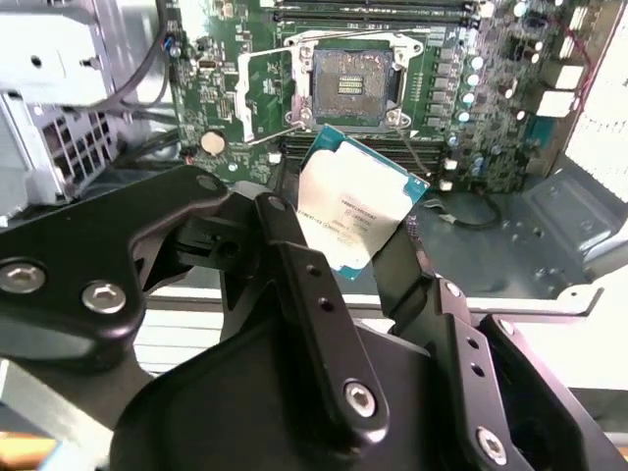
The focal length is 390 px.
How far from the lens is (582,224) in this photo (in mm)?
244

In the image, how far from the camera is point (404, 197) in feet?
0.468

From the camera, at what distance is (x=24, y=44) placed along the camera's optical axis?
21.6 cm

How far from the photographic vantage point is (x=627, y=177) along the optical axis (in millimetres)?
232

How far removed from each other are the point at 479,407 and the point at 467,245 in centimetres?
23.3

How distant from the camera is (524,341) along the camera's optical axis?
0.110 m

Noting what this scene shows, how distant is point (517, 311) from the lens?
0.232m

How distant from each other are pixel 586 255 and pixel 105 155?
1.199 feet

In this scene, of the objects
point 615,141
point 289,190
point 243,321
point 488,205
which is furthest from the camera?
point 488,205

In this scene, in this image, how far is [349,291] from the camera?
0.231 metres

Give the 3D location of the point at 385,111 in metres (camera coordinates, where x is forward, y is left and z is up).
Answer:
(0.312, -0.058, 0.098)

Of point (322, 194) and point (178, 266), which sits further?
point (322, 194)

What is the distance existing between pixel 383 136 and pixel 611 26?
0.535 ft

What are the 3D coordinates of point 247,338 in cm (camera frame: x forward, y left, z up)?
(7.2, 1.2, -1.9)

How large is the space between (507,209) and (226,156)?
9.60 inches

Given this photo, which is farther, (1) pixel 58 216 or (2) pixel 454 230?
(2) pixel 454 230

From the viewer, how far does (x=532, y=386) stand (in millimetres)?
97

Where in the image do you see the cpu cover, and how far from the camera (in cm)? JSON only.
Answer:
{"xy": [261, 93], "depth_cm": 30.9}
